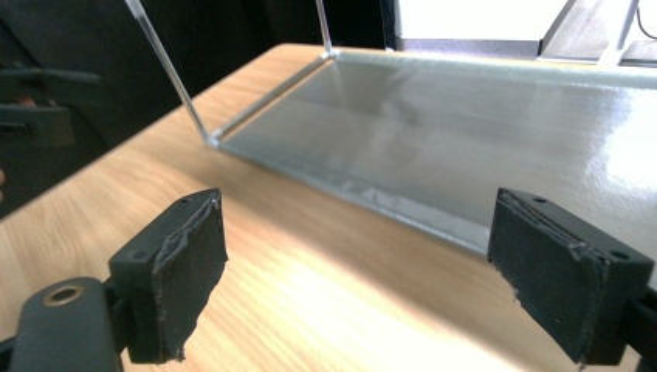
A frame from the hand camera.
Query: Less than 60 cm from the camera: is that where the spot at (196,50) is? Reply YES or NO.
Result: NO
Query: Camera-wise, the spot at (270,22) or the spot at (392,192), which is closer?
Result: the spot at (392,192)
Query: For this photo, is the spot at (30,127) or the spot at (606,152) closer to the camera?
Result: the spot at (30,127)
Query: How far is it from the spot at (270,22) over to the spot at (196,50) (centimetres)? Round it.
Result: 38 cm
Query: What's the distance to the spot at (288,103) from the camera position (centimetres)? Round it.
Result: 48 cm
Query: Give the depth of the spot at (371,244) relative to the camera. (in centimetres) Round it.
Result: 27 cm
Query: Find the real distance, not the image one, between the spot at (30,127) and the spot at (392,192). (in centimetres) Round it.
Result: 26 cm
